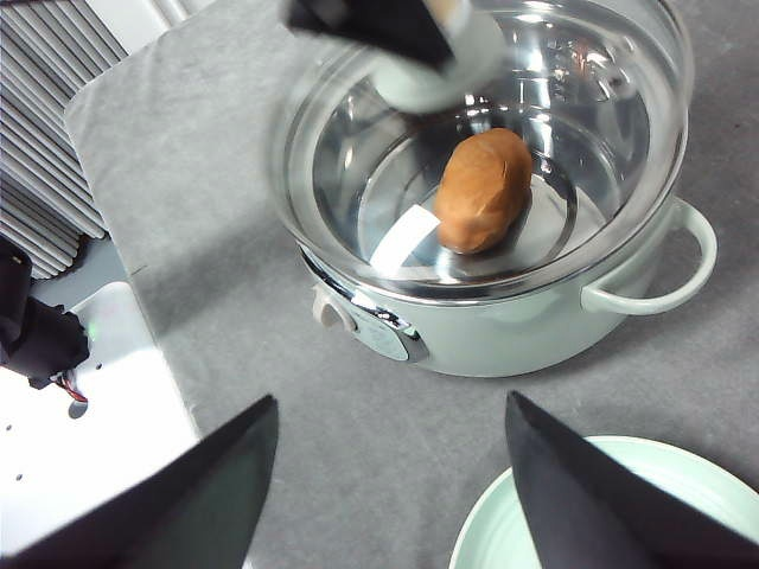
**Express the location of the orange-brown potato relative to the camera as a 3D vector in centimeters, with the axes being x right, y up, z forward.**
(5.9, 5.7, 34.0)

